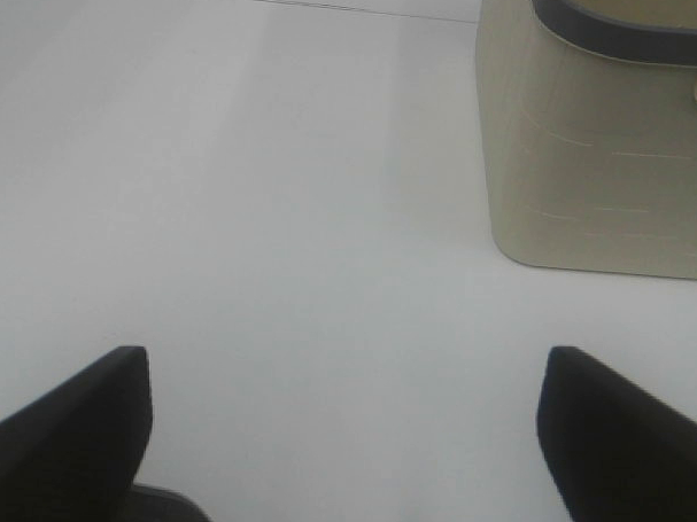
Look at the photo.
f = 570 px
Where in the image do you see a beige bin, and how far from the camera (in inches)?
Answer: <598, 154>, 13 inches
